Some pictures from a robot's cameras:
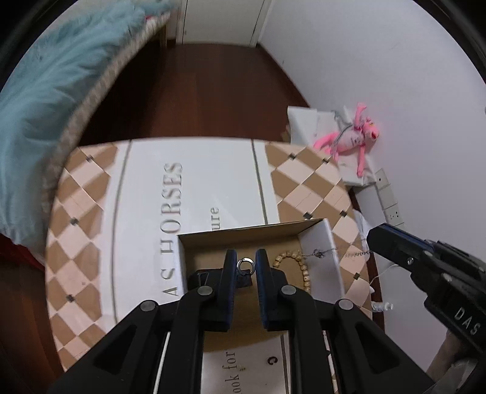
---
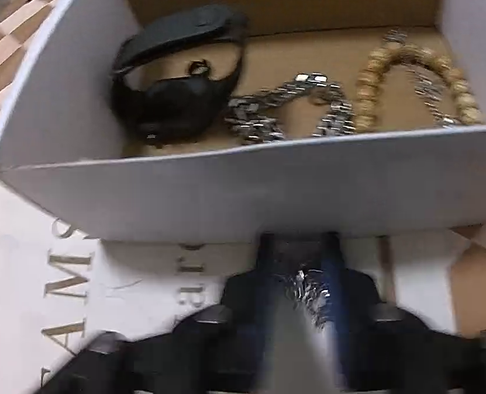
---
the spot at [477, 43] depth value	0.118 metres
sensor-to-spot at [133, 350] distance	0.080 metres
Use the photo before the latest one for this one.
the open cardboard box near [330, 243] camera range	0.208 metres
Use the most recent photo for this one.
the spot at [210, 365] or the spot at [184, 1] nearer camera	the spot at [210, 365]
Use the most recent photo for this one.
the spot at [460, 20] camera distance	0.127 metres
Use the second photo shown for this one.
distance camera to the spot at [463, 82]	0.137 metres
